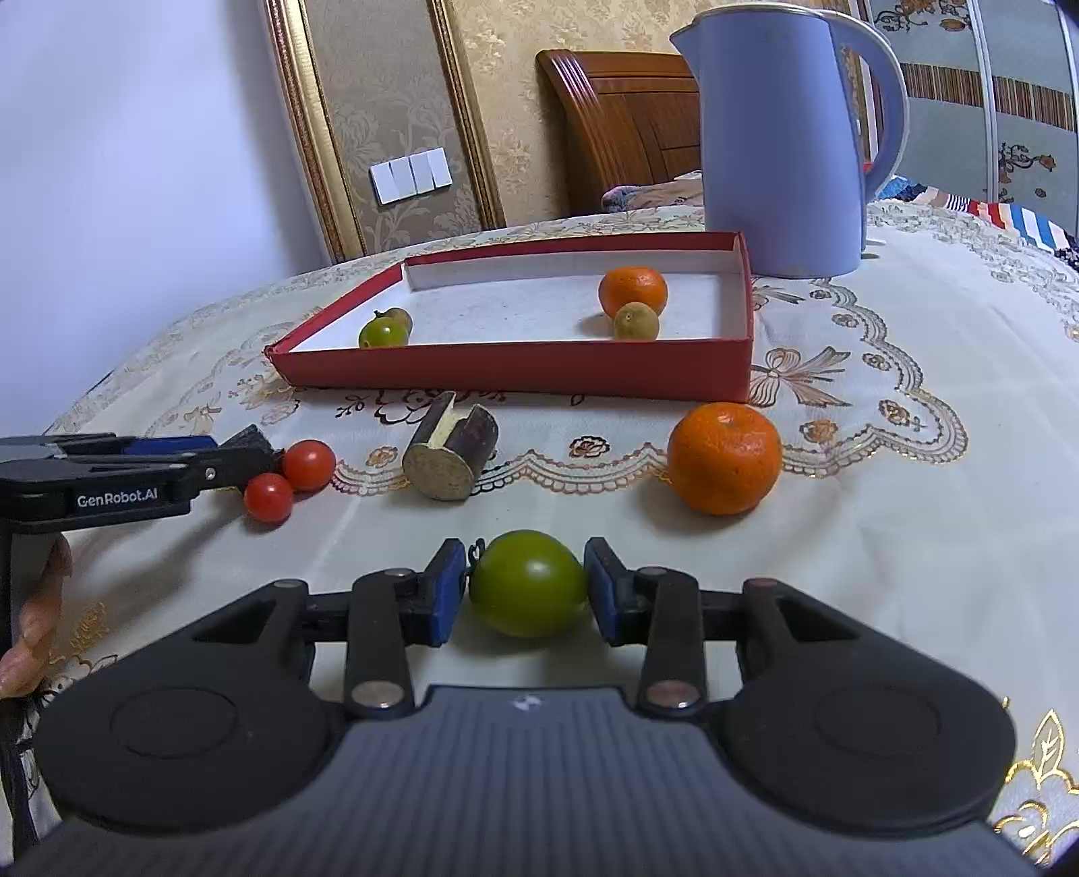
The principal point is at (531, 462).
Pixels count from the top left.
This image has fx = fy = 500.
Give me the signed offset of the kettle from the camera along each of the axes x right, y up, z forward, in centimetres.
(20.4, 19.9, 32.2)
